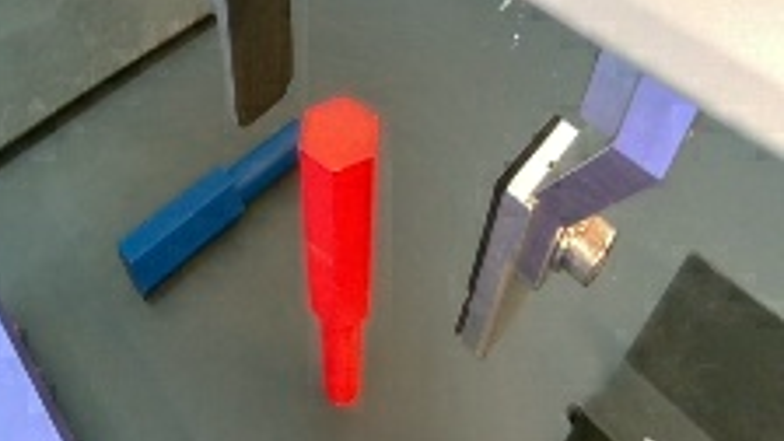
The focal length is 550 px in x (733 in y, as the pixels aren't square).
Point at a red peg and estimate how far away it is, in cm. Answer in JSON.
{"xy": [341, 138], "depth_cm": 14.4}
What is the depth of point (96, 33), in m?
0.304
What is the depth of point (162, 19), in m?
0.322
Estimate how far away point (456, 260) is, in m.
0.254
